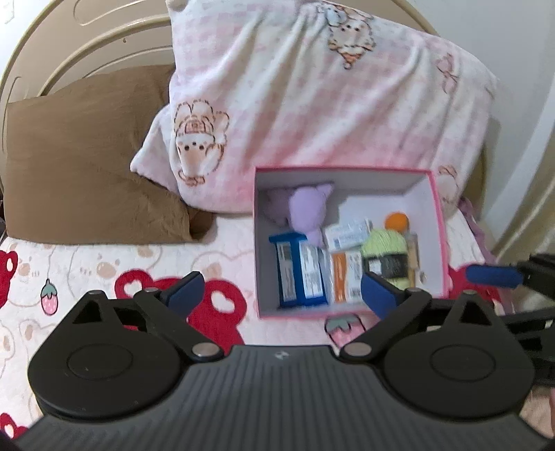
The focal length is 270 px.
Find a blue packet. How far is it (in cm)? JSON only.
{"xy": [299, 273], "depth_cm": 41.5}
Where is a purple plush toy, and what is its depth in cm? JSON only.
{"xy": [299, 207], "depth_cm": 43.3}
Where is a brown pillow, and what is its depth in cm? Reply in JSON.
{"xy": [72, 190], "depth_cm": 33.5}
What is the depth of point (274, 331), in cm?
37.0
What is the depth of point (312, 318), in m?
0.369
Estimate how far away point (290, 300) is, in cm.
39.9
